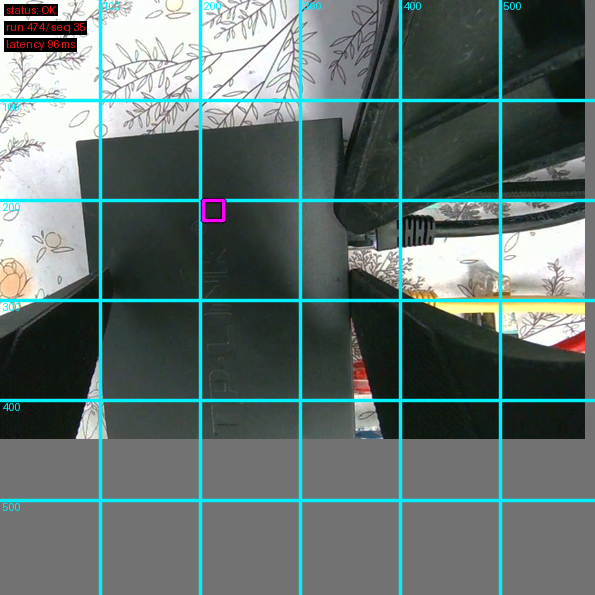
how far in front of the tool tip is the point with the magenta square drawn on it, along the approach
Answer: 1.5 centimeters
